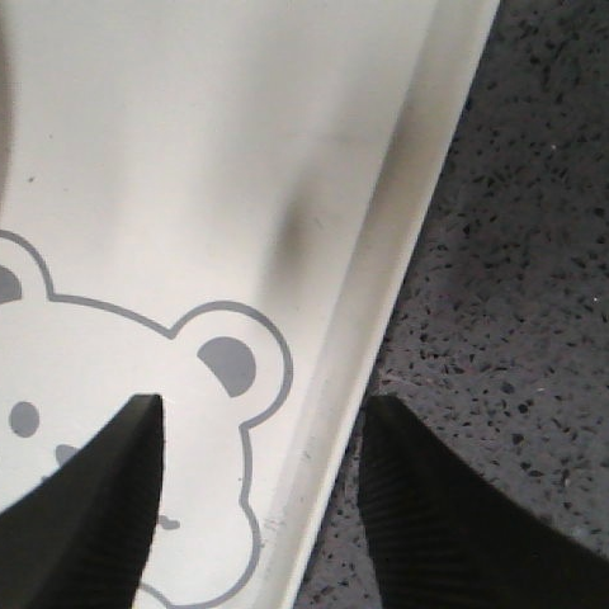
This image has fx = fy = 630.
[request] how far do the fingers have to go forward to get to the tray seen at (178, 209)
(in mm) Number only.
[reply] 60
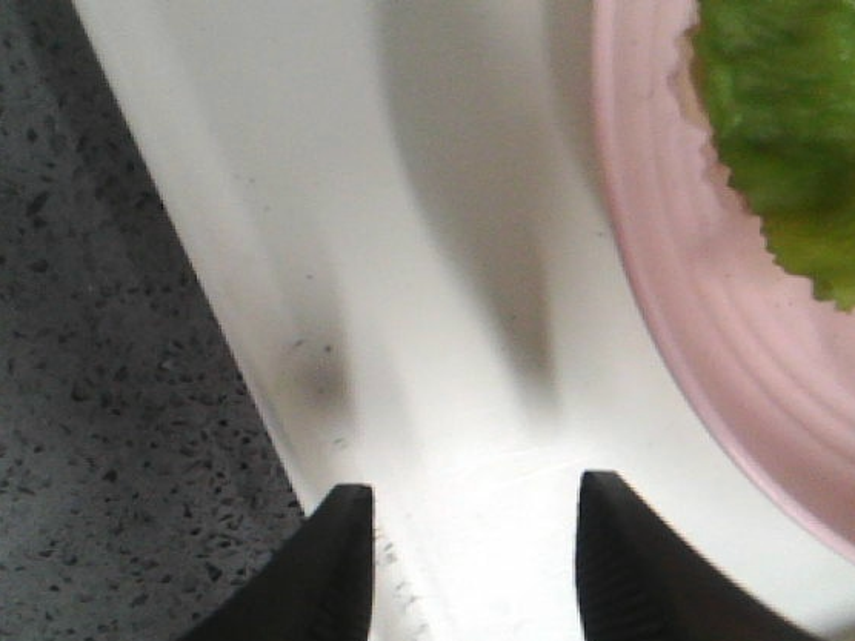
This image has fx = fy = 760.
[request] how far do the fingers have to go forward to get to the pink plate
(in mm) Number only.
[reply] 35
